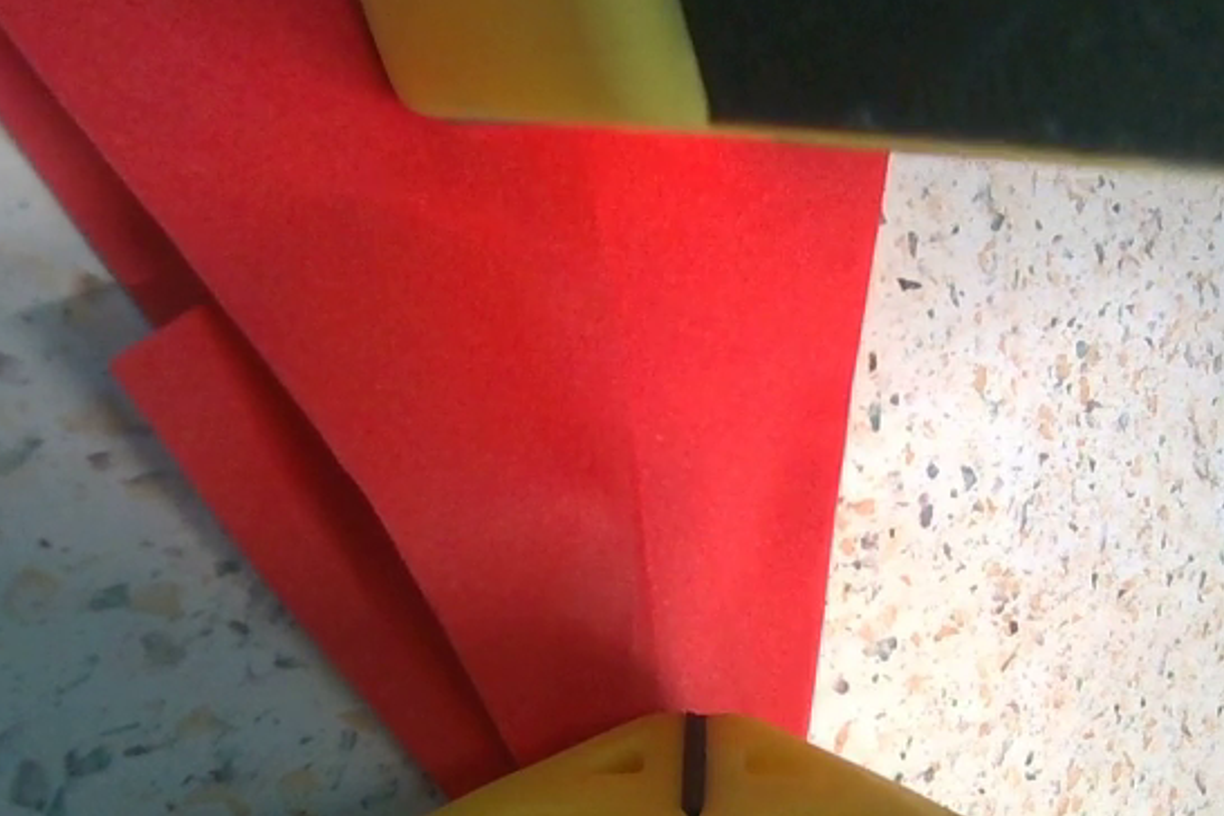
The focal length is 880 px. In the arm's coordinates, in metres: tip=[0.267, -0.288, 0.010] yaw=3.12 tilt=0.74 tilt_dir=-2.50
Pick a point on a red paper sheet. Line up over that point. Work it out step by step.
Red paper sheet: pixel (640, 359)
Going straight down, the gripper lands at: (683, 762)
Error right in the picture ~ -0.007 m
Error up in the picture ~ 0.043 m
Picture right, in the arm's axes = (cos(yaw), sin(yaw)) = (cos(3.12), sin(3.12)) = (-1.000, 0.022)
Picture up, in the arm's axes = (-sin(yaw), cos(yaw)) = (-0.022, -1.000)
Move = error right * picture right + error up * picture up = -0.007 * (-1.000, 0.022) + 0.043 * (-0.022, -1.000) = (0.006, -0.043) m
Goal = tip + move = (0.267, -0.288) + (0.006, -0.043) = (0.273, -0.331) m
Distance to move = sqrt(0.006**2 + (-0.043)**2) = 0.043 m
Lined up before the move (within 0.02 m)? 0.043 >= 0.02, so no
